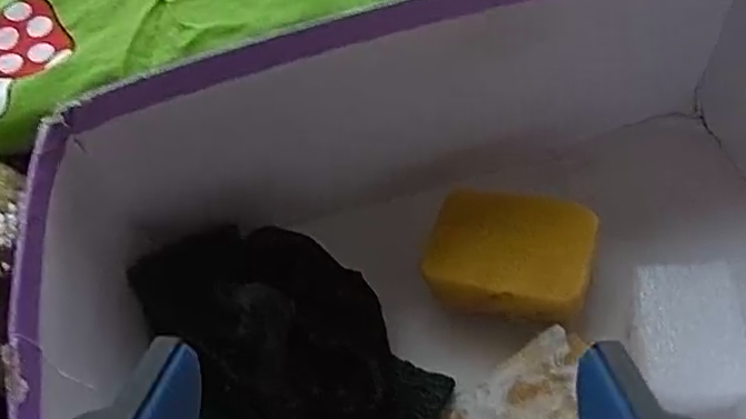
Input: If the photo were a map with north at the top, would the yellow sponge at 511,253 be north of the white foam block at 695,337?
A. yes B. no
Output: A
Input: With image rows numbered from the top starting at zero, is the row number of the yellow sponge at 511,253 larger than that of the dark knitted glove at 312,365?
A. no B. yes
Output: A
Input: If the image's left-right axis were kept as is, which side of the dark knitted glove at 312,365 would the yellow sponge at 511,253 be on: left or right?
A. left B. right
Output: B
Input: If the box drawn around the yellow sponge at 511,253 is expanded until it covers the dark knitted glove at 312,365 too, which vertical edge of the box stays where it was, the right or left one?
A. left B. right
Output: B
